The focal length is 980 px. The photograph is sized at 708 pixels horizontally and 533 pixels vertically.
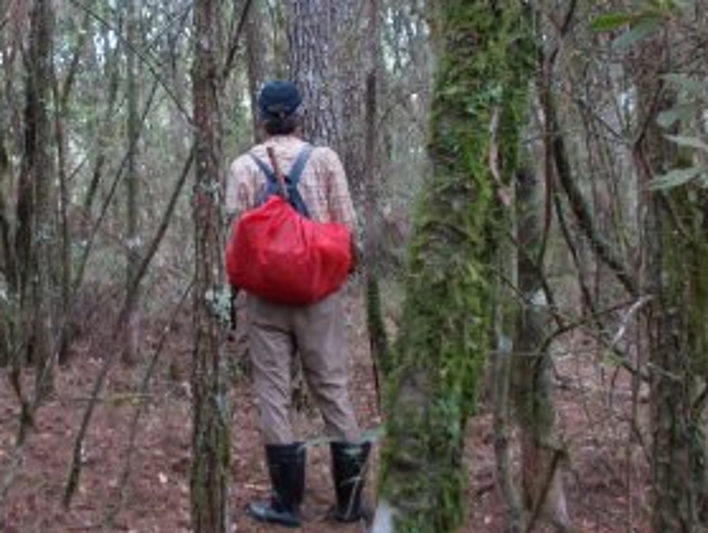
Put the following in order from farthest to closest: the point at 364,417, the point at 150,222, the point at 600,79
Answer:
the point at 150,222
the point at 364,417
the point at 600,79

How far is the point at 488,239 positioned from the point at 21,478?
11.5ft

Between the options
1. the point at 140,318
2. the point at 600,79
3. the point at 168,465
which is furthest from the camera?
the point at 140,318

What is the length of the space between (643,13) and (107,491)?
3.56 meters

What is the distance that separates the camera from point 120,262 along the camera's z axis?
8.38 metres

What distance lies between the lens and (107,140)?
698cm

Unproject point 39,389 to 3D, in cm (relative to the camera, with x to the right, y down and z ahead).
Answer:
(-117, 46, 358)

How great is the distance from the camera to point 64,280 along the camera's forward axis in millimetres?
4482

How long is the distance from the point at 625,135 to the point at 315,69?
3.87 m

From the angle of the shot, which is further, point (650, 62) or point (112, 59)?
point (112, 59)

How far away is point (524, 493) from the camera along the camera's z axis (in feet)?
14.2

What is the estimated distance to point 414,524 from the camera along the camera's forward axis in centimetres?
180

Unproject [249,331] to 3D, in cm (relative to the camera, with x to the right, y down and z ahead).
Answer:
(-51, 31, 473)

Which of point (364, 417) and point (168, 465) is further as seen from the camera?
point (364, 417)

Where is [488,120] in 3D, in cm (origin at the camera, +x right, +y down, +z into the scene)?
(25, -28, 187)

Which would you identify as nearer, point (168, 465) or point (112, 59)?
point (168, 465)

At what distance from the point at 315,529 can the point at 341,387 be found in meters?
0.67

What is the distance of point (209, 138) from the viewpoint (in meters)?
3.19

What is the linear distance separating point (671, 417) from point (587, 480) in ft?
8.09

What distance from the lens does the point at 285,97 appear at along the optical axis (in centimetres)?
461

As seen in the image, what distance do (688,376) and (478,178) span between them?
138 cm

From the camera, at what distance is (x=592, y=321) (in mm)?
2848

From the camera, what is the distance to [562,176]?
329 cm
